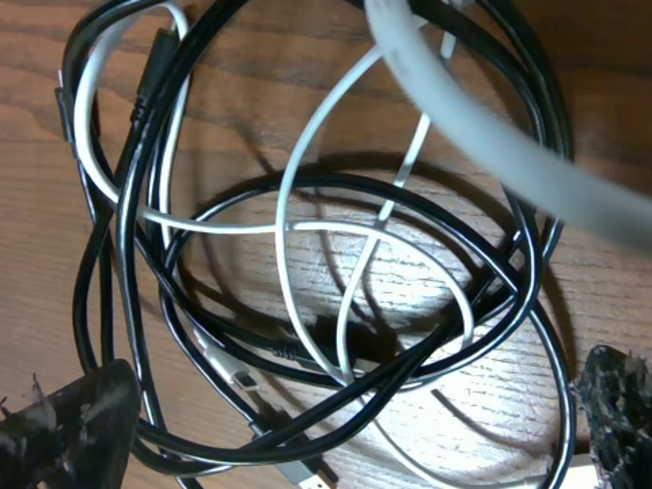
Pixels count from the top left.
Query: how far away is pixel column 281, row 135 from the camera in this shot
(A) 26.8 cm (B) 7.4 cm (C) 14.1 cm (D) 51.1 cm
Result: (C)
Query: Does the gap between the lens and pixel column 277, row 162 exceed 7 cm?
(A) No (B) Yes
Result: (B)
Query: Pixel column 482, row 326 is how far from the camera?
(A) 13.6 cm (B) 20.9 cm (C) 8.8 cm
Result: (A)
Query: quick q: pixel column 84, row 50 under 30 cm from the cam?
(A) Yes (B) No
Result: (A)
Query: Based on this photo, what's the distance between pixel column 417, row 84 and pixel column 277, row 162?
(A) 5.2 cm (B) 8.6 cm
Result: (A)
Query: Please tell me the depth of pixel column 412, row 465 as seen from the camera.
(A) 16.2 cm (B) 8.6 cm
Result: (A)
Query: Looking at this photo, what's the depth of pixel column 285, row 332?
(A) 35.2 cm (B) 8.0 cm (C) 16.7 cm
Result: (C)
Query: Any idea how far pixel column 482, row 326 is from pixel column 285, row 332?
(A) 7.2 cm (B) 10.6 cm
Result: (A)
